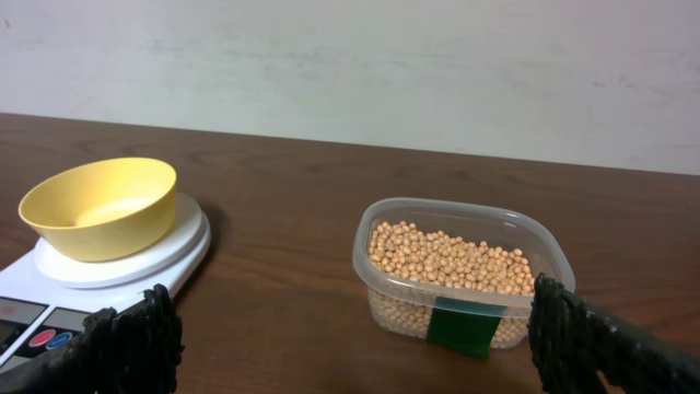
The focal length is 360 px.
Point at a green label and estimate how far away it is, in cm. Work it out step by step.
Pixel: (461, 329)
Edge pixels: (432, 315), (493, 333)
Size in the image = √((493 - 432)² + (333 - 315)²) = 64 px
True size ≈ 4.6 cm
Depth = focal length · true size / size in the image = 360 · 4.6 / 64 = 25.9 cm
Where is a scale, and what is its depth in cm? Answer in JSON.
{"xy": [57, 289], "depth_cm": 29.2}
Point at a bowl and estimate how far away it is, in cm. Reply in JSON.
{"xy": [98, 209], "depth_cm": 34.5}
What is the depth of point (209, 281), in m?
0.34
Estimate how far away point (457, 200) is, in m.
0.47
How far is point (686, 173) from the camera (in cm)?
56.3
